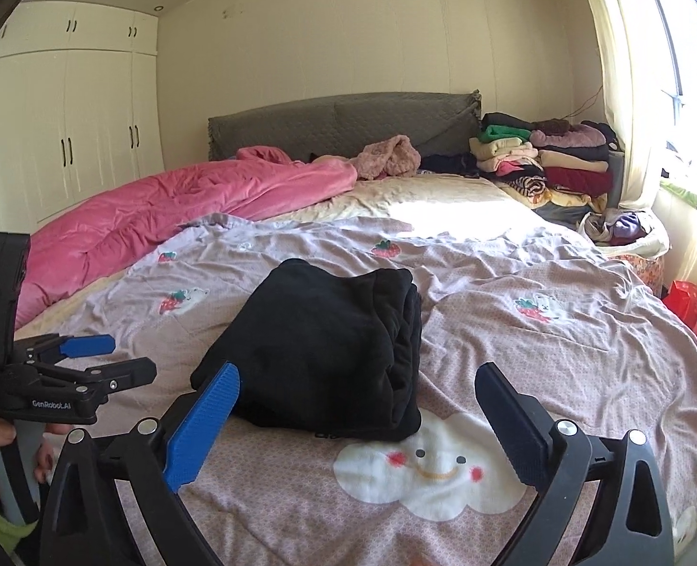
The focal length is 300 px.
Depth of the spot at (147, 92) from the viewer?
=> I'd say 1911 mm.
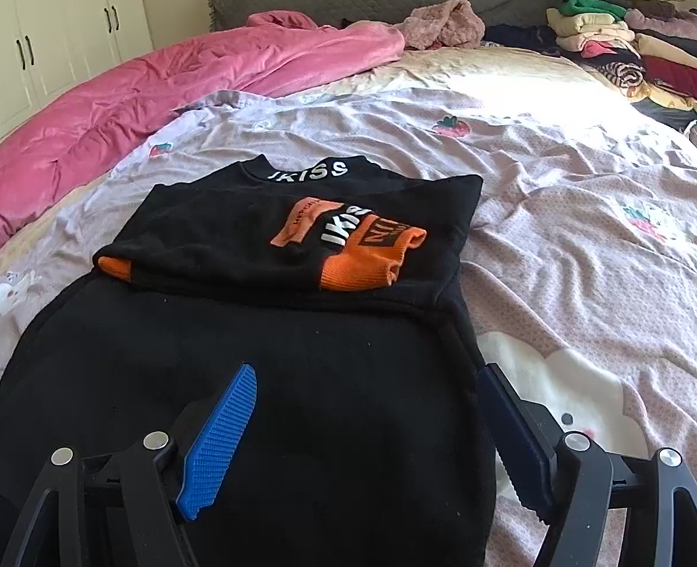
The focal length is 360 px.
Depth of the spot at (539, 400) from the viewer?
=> I'd say 171 mm.
